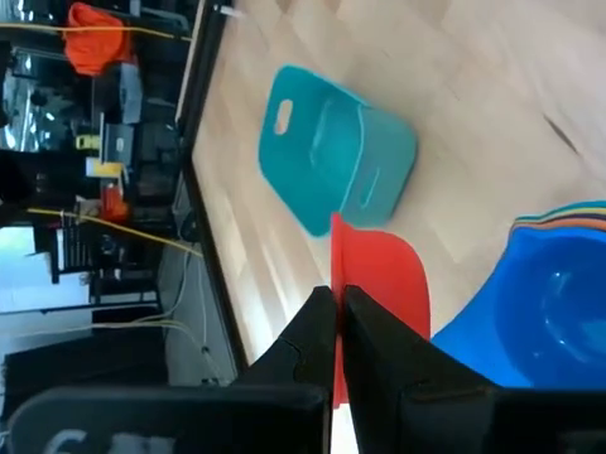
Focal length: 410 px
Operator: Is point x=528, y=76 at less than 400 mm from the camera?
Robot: Yes.
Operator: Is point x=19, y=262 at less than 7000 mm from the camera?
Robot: Yes.
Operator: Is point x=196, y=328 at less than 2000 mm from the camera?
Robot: No.
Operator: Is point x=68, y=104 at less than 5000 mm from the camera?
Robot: Yes.
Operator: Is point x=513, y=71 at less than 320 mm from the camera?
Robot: Yes.
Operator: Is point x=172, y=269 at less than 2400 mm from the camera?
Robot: No.
